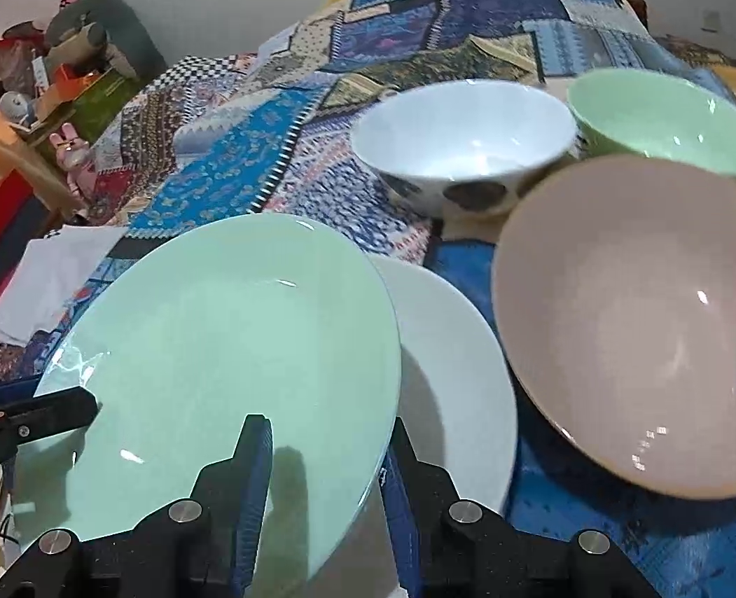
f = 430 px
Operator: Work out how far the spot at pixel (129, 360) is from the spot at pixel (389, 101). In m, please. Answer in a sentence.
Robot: A straight line from the spot at pixel (129, 360) to the spot at pixel (389, 101) would be 0.243 metres long.
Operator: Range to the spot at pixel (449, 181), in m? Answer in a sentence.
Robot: Measured from the camera, the spot at pixel (449, 181) is 0.208 metres away.
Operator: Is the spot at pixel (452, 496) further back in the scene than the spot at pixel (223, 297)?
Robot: No.
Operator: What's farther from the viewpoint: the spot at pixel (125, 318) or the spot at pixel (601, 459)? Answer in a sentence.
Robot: Of the pair the spot at pixel (125, 318) and the spot at pixel (601, 459), the one farther out is the spot at pixel (125, 318).
